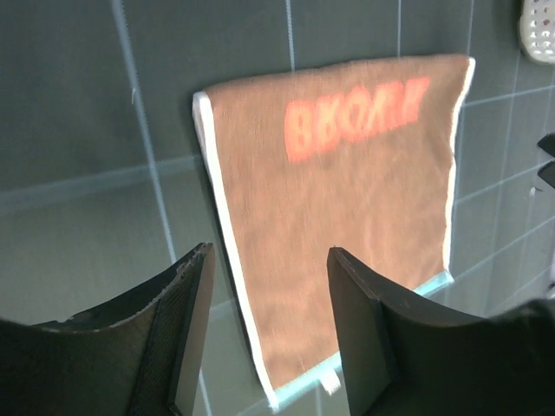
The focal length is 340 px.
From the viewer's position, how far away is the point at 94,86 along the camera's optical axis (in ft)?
0.552

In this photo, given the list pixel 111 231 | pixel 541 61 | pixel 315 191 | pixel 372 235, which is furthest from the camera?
pixel 541 61

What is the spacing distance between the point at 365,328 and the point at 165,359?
0.051 meters

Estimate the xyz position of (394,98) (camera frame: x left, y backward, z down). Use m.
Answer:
(-0.091, -0.267, -0.088)

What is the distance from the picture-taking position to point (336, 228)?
0.276 m

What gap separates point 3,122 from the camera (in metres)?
0.153

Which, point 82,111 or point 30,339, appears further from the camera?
point 82,111

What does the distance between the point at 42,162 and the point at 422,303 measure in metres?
0.177

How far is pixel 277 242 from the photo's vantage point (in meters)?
0.246

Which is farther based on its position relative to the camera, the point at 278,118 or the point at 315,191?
the point at 315,191

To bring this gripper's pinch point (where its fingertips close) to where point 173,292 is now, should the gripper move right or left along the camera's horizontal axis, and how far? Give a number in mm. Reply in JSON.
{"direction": "left", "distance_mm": 25}

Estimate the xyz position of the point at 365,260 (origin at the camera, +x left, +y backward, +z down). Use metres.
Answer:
(-0.077, -0.303, 0.045)

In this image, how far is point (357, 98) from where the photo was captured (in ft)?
0.810

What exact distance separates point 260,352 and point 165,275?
18.3cm

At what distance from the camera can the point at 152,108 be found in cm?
18.6

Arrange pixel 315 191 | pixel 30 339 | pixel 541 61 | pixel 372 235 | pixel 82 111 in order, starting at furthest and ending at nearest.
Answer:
pixel 541 61 > pixel 372 235 > pixel 315 191 > pixel 82 111 > pixel 30 339

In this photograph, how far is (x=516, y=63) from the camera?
0.384 meters

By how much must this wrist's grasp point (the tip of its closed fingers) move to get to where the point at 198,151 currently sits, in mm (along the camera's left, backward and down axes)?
(45, -56, -54)

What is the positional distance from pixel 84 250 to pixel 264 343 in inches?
5.80

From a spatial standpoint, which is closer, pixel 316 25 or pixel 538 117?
pixel 316 25

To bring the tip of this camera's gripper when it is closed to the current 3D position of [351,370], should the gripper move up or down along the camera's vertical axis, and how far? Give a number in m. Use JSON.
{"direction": "down", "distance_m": 0.032}

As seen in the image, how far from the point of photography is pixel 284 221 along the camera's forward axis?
246 mm

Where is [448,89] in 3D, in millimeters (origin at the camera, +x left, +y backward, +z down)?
(-153, -302, -108)

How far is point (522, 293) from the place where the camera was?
573 millimetres

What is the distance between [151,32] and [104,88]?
1.52 inches

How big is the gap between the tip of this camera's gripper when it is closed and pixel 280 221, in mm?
96

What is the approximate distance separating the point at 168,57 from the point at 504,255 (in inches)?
20.47
